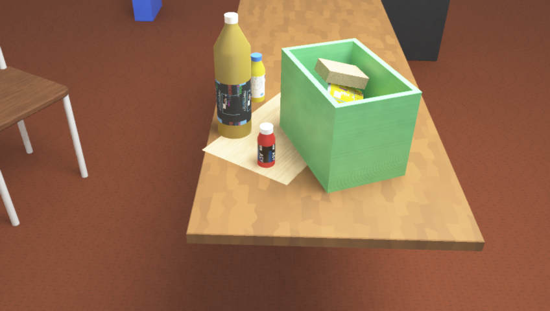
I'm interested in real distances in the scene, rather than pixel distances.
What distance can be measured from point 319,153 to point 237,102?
0.832 ft

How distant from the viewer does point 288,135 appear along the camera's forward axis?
1323mm

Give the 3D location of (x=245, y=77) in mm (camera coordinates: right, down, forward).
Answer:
(-71, -187, 1236)

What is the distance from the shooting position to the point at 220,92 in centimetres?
125.7

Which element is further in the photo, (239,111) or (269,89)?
(269,89)

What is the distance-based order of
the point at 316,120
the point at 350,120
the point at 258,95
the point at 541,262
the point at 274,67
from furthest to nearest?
the point at 541,262, the point at 274,67, the point at 258,95, the point at 316,120, the point at 350,120

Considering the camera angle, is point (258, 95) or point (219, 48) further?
point (258, 95)

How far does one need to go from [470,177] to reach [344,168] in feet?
5.090

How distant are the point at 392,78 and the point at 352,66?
14.4 cm

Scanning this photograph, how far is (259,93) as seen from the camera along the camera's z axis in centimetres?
146.3

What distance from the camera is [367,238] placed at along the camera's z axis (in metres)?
1.039

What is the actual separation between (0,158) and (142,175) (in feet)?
2.379

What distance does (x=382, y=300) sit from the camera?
6.108 feet

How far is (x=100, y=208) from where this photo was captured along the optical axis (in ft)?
7.359

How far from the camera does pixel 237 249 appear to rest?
2.059m

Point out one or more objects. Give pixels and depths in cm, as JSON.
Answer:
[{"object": "box", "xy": [341, 74], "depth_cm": 119.6}, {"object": "bottle", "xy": [233, 80], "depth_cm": 122.5}]

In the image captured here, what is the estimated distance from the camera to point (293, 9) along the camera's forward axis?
210.3cm

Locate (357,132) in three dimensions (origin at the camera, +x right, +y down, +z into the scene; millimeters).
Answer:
(172, -48, 1080)
